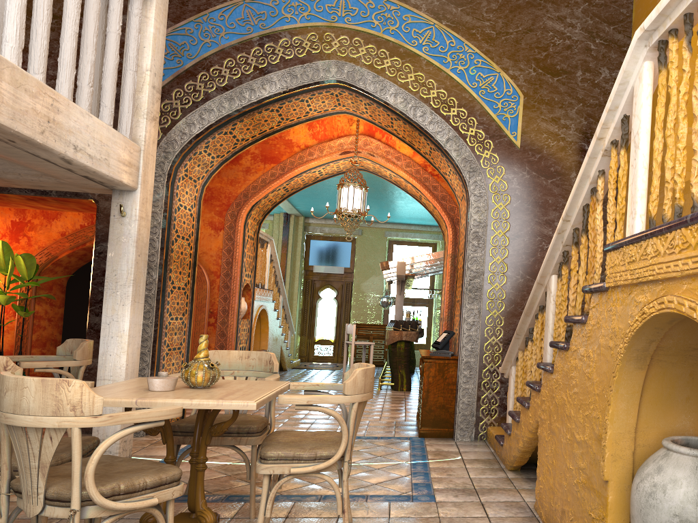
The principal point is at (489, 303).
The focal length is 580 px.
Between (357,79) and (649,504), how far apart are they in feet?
20.5

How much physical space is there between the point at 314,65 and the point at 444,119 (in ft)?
5.58

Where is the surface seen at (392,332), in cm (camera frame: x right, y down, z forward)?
(-191, 59, 1163)

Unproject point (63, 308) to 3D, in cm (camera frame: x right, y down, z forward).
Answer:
(-757, 9, 1034)

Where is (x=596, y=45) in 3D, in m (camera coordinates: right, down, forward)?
(1.36, -3.43, 7.72)

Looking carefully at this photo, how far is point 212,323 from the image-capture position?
32.7ft

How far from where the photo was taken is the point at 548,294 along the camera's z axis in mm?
4919

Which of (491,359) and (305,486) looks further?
(491,359)

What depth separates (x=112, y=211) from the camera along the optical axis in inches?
190

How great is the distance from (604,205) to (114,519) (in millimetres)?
6369

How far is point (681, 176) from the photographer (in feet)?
8.84

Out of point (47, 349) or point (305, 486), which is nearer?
point (305, 486)

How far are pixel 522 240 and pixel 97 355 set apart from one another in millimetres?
5208

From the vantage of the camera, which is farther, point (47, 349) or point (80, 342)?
point (47, 349)

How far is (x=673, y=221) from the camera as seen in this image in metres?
2.49

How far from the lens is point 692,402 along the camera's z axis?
10.5 ft

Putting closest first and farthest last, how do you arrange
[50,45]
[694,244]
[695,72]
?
[694,244] < [695,72] < [50,45]

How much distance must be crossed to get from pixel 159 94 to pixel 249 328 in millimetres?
6479

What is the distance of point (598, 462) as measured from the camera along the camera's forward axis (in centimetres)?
329

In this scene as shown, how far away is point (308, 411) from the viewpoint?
892cm

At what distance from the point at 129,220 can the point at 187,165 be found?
2678 millimetres

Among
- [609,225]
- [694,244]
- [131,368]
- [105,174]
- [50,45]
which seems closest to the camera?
[694,244]

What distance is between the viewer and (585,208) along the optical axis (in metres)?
4.11
